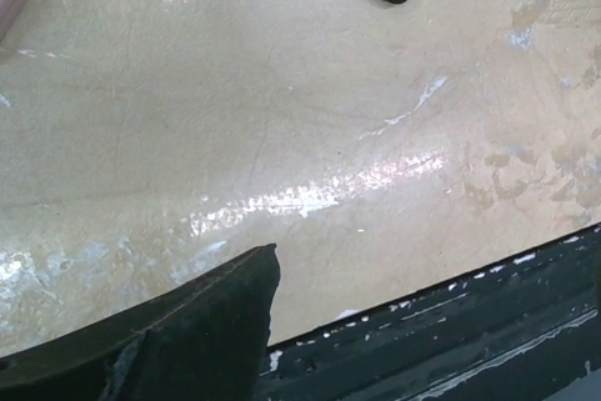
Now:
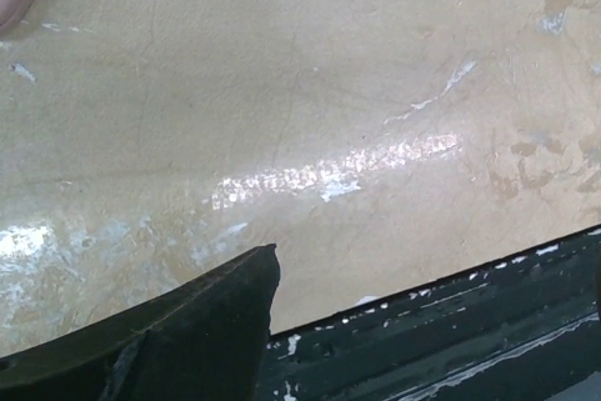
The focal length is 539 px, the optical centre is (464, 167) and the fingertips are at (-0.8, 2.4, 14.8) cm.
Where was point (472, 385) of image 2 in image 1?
[456, 395]
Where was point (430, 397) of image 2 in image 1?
out of view
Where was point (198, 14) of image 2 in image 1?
[173, 37]
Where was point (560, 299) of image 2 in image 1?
[539, 306]
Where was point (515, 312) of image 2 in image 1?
[495, 321]
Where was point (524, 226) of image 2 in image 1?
[500, 236]
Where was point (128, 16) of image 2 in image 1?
[103, 41]
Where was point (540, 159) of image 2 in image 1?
[514, 170]
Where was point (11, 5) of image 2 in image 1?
out of view
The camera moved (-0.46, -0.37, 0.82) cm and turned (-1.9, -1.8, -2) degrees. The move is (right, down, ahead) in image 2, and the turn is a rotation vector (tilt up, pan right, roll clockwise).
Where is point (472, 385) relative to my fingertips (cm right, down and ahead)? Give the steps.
In image 1: (456, 395)
Lens distortion: small
With the camera's turn undone = (456, 395) rotated by (1.9, 1.8, 2) degrees = (465, 374)
Disparity in y = 374 − 385 = -11 px
Pixels from centre = 374 − 167 = 207 px
Depth = (focal length × move down − pixels from centre × move ahead) ÷ disparity = (539 × (-0.37) − 207 × 0.82) ÷ (-11) = (-199.43 − 169.74) ÷ (-11) = -369.17 ÷ (-11) = 33.6 cm
Right of the camera = (x − centre x) × depth ÷ focal length = (472 − 464) × 33.6 ÷ 539 = 0.5 cm
Down from the camera = (y − centre y) × depth ÷ focal length = (385 − 167) × 33.6 ÷ 539 = 13.6 cm
From the fingertips = (right, down, depth) − fingertips = (0.5, 13.6, 33.6) − (-0.8, 2.4, 14.8) = (1.3, 11.2, 18.8) cm
Between the fingers? no
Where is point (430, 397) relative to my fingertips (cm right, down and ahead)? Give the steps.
In image 1: out of view, so can't triangulate
Depth ≈ 32.2 cm
Right of the camera ≈ -2.1 cm
Down from the camera ≈ 13.9 cm
From the fingertips = (right, down, depth) − fingertips = (-2.1, 13.9, 32.2) − (-0.8, 2.4, 14.8) = (-1.3, 11.5, 17.4) cm
Between the fingers? no
